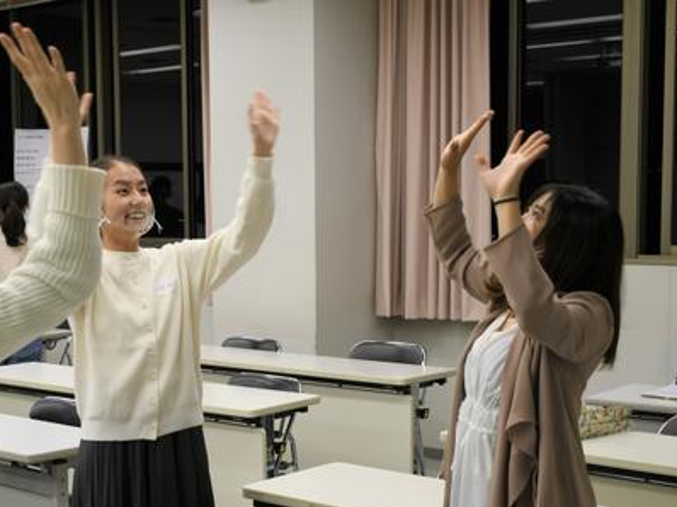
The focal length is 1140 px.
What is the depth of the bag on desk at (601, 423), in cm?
404.3
